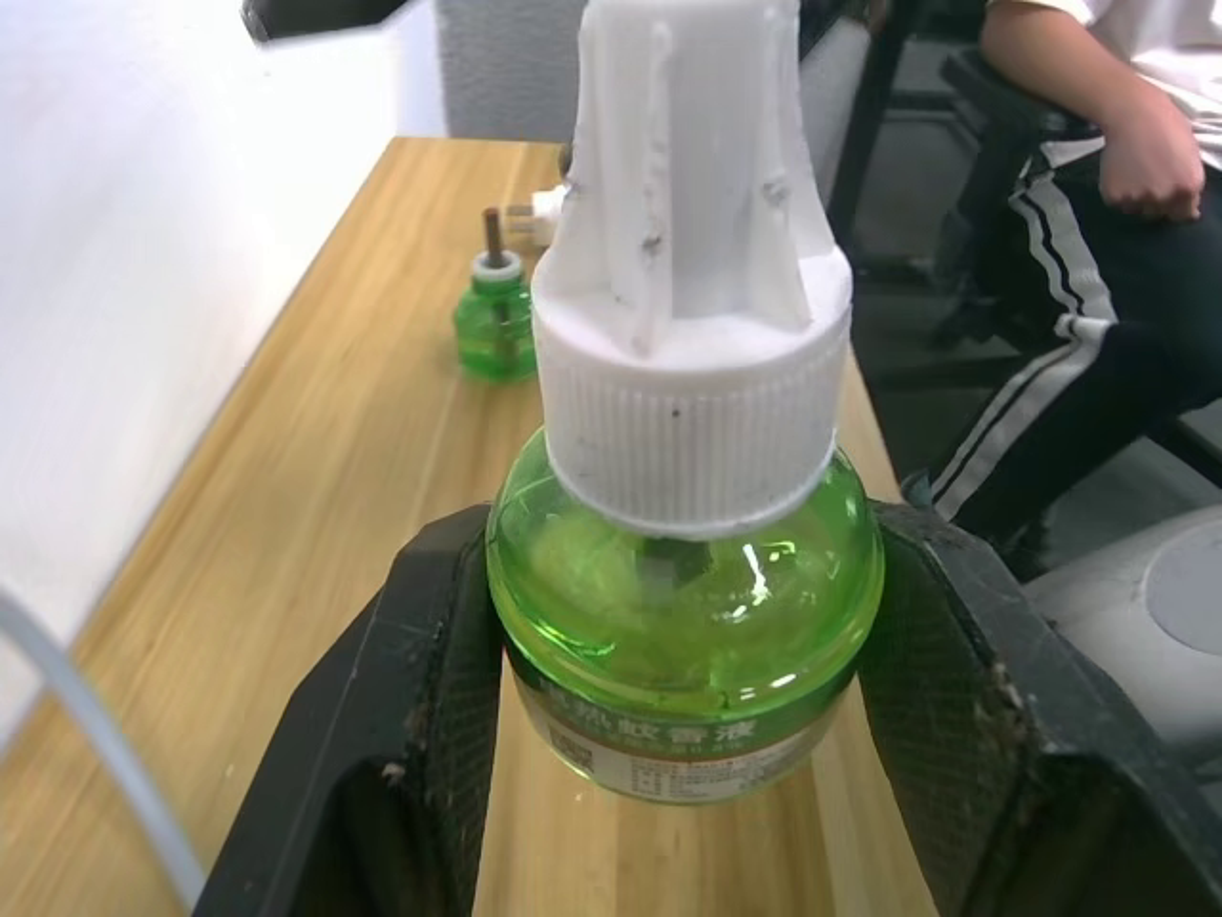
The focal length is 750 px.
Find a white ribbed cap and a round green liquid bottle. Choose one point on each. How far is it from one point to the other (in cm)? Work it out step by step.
White ribbed cap: pixel (694, 285), depth ≈ 5.8 cm
Round green liquid bottle: pixel (684, 667), depth ≈ 6.9 cm
Difference across the image ≈ 3.3 cm
Depth difference = 6.9 - 5.8 = 1.1 cm
Distance = √(difference across the image² + depth difference²) = √(3.3² + 1.1²) = 3.5 cm
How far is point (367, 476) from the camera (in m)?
0.288
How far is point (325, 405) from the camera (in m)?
0.318
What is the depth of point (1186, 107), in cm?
84.4
